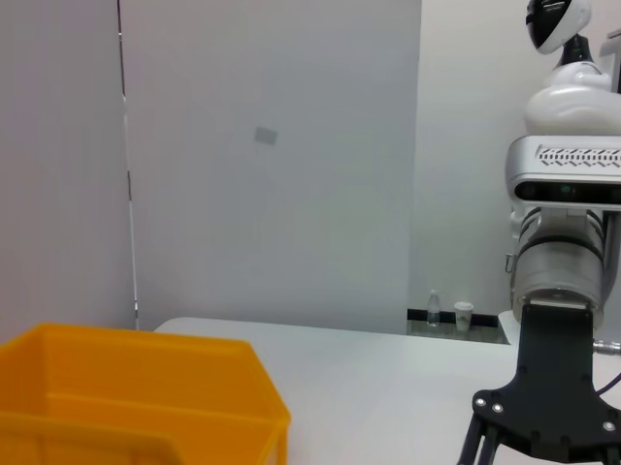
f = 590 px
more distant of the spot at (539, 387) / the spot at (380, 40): the spot at (380, 40)
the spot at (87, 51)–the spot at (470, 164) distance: 2.16 m
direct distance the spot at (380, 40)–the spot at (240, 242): 0.33 m
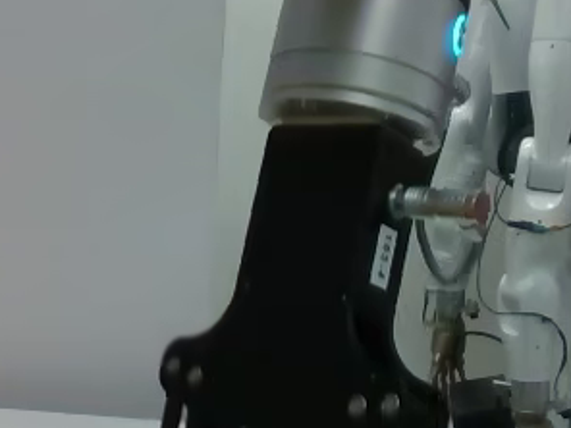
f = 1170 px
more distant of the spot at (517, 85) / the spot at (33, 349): the spot at (517, 85)
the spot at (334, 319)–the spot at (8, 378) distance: 0.50 m
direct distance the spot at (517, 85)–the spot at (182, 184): 1.31 m
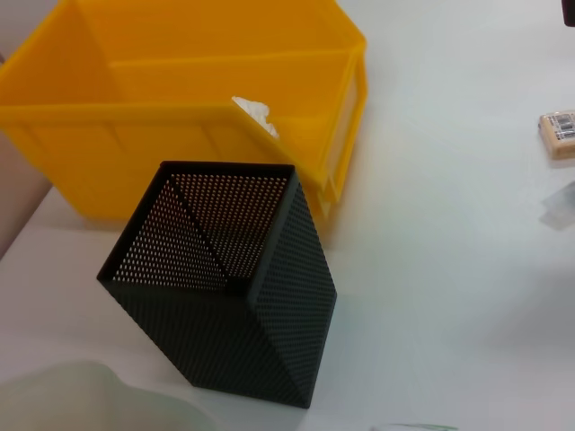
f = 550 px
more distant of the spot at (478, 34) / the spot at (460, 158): the spot at (478, 34)
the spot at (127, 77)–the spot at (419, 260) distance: 0.28 m
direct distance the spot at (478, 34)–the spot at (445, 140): 0.13 m
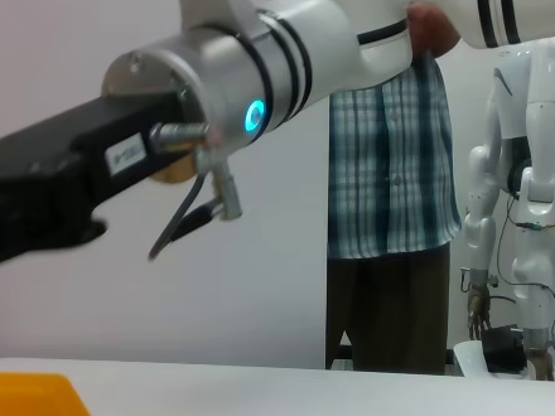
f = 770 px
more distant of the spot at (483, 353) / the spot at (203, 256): the spot at (483, 353)
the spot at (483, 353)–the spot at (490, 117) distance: 0.64 m
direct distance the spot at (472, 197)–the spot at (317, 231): 1.56 m
